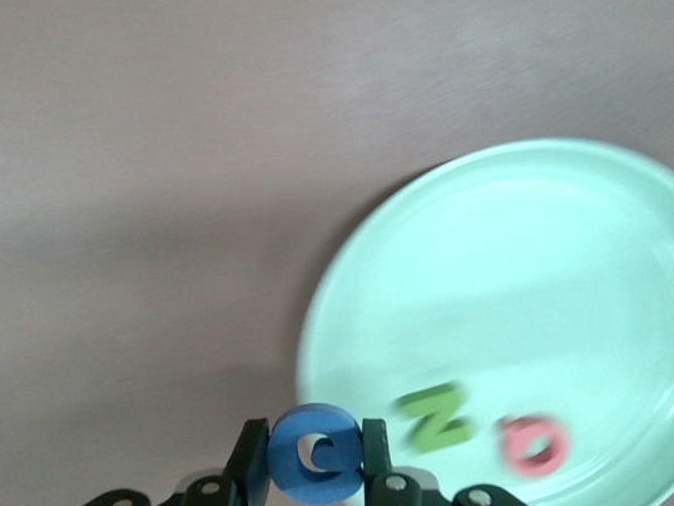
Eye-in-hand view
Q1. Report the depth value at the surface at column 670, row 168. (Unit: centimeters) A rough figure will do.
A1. It's about 22 centimeters away.

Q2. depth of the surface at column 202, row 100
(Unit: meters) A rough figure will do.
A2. 0.21 meters.

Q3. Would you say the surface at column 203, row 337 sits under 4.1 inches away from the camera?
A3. No

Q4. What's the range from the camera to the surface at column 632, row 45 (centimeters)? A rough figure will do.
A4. Its depth is about 21 centimeters.

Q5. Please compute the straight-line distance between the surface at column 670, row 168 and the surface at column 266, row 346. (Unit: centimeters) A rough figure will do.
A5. Roughly 20 centimeters in a straight line.

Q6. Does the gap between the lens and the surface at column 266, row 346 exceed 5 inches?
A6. Yes

